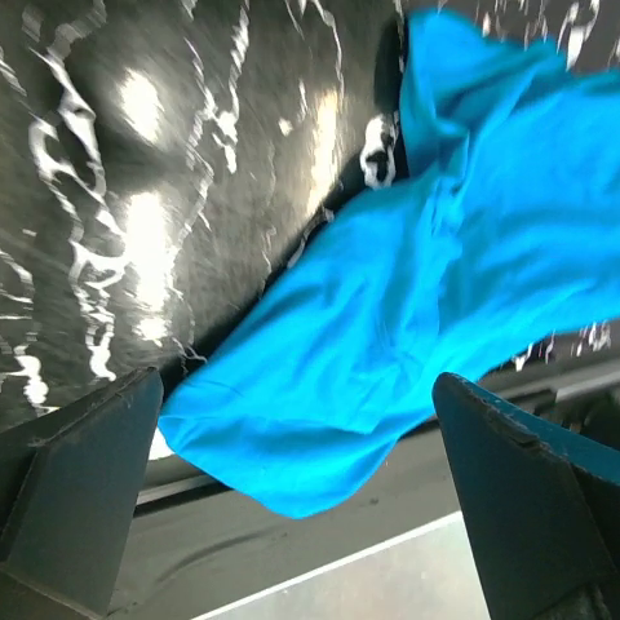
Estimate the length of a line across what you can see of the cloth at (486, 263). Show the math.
True span ≈ 34.5 cm
Edge pixels: (331, 507), (607, 73)
Apparent span = √((607 - 331)² + (507 - 73)²) = 514 px
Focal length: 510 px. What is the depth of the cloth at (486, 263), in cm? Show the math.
Distance from the camera = focal length · true span / apparent span = 510 · 34.5 / 514 = 34.2 cm
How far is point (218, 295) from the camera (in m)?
0.281
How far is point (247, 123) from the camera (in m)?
0.247
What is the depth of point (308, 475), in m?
0.355
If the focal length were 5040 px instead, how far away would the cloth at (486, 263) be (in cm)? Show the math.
Distance from the camera = focal length · true span / apparent span = 5040 · 34.5 / 514 = 338.3 cm
